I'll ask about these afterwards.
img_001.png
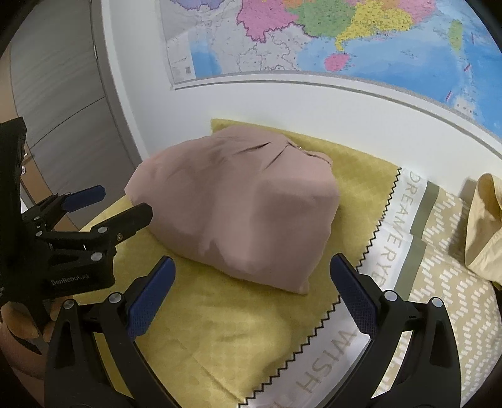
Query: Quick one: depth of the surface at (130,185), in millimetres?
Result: 319 mm.
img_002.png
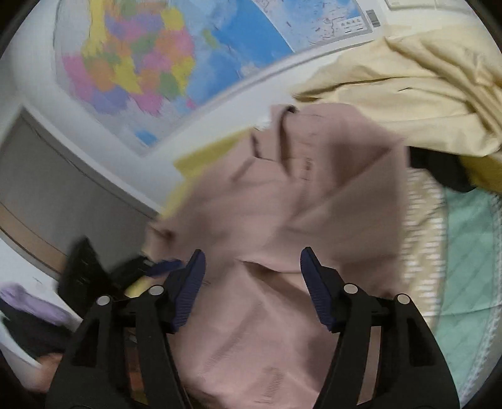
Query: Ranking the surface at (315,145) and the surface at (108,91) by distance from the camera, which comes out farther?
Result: The surface at (108,91).
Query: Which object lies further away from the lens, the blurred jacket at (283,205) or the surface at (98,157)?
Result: The surface at (98,157).
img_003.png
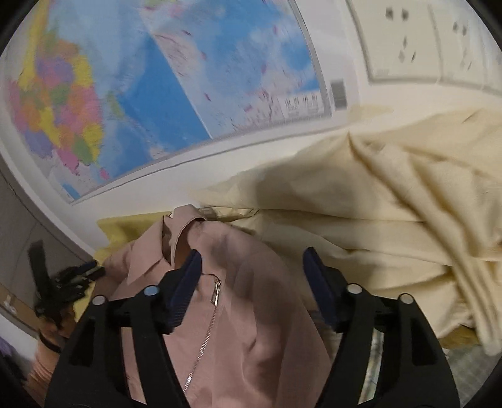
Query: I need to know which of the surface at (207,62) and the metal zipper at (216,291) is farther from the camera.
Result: The metal zipper at (216,291).
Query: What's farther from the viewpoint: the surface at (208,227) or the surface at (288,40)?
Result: The surface at (208,227).
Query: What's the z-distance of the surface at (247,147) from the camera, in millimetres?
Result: 212 mm.
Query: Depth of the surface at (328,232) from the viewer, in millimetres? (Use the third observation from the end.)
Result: 163 mm.
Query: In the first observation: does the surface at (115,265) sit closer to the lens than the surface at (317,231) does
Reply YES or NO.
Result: NO.
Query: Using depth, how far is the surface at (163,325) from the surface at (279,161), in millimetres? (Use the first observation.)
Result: 225 mm.
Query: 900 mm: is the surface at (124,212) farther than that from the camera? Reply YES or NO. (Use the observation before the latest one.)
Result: YES.
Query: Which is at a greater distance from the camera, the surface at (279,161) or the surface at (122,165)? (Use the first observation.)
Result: The surface at (122,165).
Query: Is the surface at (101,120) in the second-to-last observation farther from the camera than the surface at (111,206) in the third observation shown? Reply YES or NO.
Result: YES.
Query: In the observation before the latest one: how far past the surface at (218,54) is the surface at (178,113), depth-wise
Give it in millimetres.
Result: 193 mm.
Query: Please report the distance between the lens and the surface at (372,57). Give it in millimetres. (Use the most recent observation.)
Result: 111 mm.
